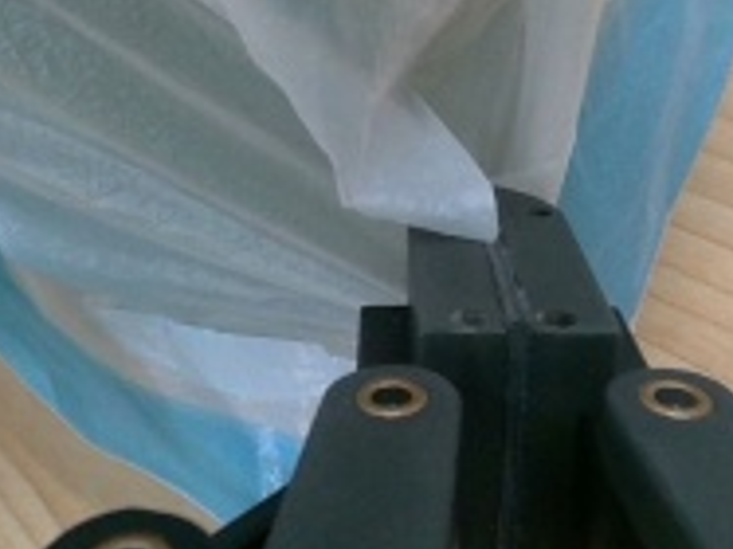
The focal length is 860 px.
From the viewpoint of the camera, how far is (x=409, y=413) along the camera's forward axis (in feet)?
0.23

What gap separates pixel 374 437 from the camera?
6.6 cm

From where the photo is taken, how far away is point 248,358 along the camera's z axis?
5.99 inches

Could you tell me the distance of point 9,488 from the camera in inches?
6.68

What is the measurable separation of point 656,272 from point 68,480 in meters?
0.12

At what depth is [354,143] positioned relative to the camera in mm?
100

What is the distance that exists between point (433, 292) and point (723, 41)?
133 mm

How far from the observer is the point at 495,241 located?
0.318 feet

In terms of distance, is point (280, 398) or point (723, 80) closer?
point (280, 398)

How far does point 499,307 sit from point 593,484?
0.02m

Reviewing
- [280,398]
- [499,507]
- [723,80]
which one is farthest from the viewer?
[723,80]

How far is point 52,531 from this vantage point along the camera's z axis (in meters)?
0.16

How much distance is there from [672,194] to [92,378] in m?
0.12

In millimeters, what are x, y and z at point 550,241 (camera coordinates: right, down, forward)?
(21, -4, 94)

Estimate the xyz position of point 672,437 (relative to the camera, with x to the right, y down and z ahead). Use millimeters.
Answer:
(24, 12, 65)

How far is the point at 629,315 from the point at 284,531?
0.11 meters

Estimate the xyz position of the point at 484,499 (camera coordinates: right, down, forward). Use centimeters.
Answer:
(1.1, 2.1, 8.1)

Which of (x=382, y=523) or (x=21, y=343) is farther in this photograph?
(x=21, y=343)

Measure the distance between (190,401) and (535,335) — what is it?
0.318 ft

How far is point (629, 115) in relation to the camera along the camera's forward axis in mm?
171

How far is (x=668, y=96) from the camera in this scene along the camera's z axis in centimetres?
17.4

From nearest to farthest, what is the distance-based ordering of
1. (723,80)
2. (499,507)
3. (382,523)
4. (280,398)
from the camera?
(382,523)
(499,507)
(280,398)
(723,80)

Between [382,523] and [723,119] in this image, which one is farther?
[723,119]
